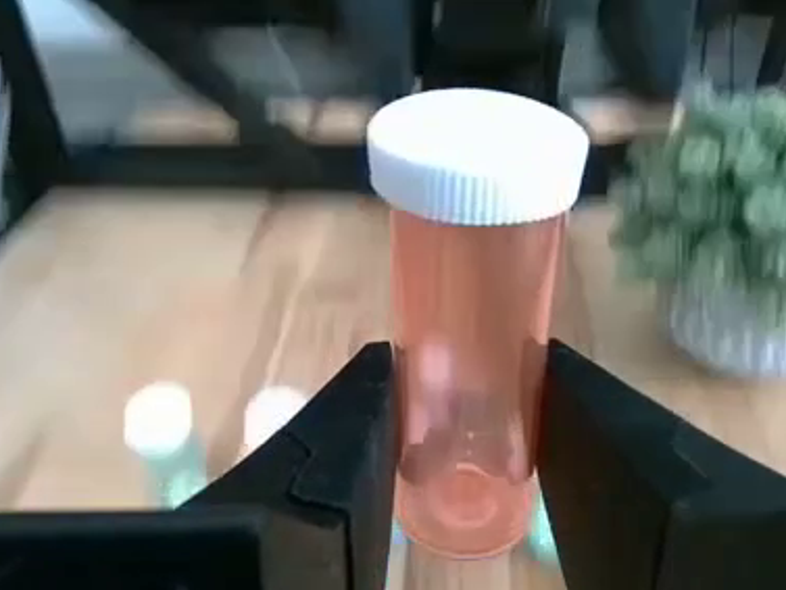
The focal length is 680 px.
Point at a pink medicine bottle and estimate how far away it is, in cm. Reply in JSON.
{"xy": [476, 151], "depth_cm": 7.6}
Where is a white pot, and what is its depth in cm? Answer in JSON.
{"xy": [734, 342], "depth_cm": 34.1}
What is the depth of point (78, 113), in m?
0.56
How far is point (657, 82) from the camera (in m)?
0.11
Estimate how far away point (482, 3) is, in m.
0.15
